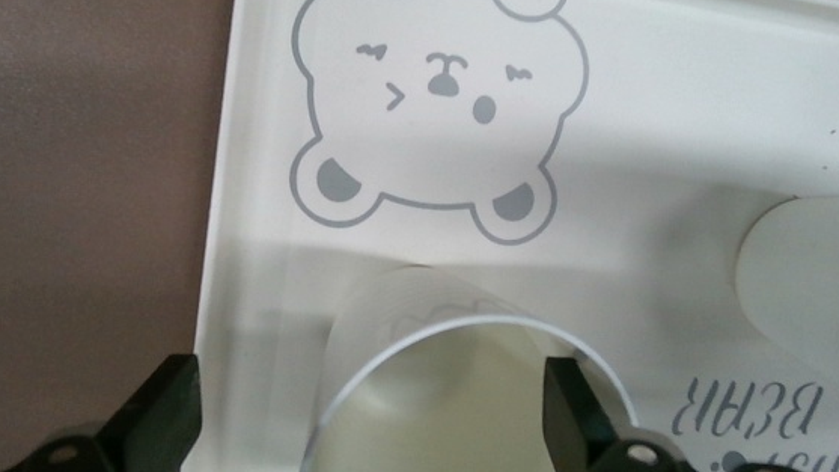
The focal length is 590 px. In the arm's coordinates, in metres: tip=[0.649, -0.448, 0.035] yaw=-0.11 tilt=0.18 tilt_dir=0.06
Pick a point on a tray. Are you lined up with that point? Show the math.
Tray: pixel (562, 124)
Spot straight below the gripper: (359, 341)
Offset right in the picture ≈ 0.074 m
Offset up in the picture ≈ 0.074 m
Picture right, in the arm's axes = (cos(yaw), sin(yaw)) = (cos(-0.11), sin(-0.11)) = (0.994, -0.110)
Picture up, in the arm's axes = (-sin(yaw), cos(yaw)) = (0.110, 0.994)
Move = offset right × picture right + offset up × picture up = 0.074 × (0.994, -0.110) + 0.074 × (0.110, 0.994) = (0.082, 0.065) m
New position = tip + move = (0.649, -0.448) + (0.082, 0.065) = (0.731, -0.383) m
Length of the move = √(0.082² + 0.065²) = 0.105 m
Lined up (within 0.02 m)? 0.105 ≥ 0.02, so no
